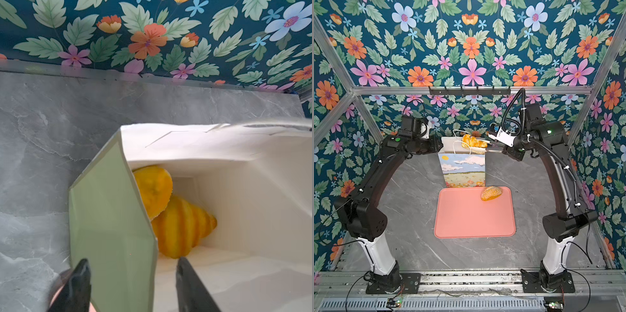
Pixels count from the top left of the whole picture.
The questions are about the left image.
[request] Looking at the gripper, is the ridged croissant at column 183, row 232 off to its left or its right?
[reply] Right.
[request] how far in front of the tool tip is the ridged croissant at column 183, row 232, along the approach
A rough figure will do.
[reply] 145 millimeters.
